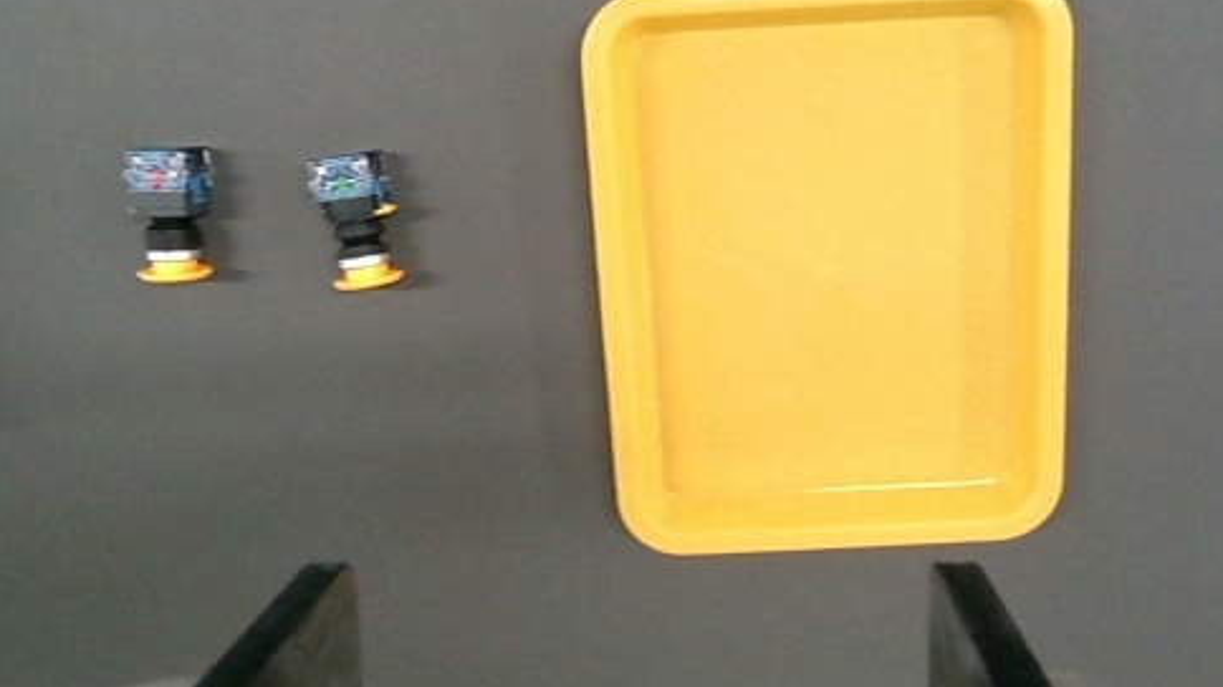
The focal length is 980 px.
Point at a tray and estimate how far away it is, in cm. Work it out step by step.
Pixel: (835, 263)
Endpoints: (598, 275), (1070, 252)
Apparent size = sqrt((1070 - 598)**2 + (275 - 252)**2) = 473 px
Physical size ~ 26.8 cm
Depth = focal length * physical size / apparent size = 980 * 26.8 / 473 = 55.5 cm
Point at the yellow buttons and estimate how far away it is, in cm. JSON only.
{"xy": [175, 210], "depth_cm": 56.5}
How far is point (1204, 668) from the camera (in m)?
0.636
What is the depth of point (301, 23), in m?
0.564
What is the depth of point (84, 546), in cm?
63.9
